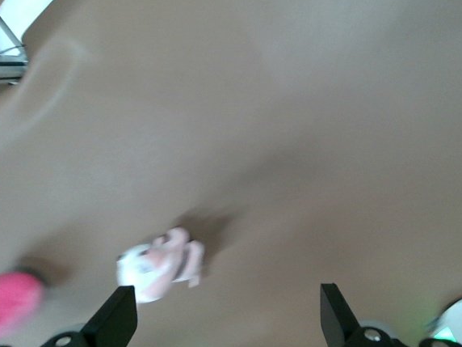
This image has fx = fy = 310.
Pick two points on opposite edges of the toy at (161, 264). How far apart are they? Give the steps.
True span ≈ 18.9 cm
Edge pixels: (118, 281), (203, 250)
Span in pixels = √((203 - 118)² + (281 - 250)²) = 90 px
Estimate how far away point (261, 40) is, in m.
0.552
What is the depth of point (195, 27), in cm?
56.5
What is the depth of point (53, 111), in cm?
67.8
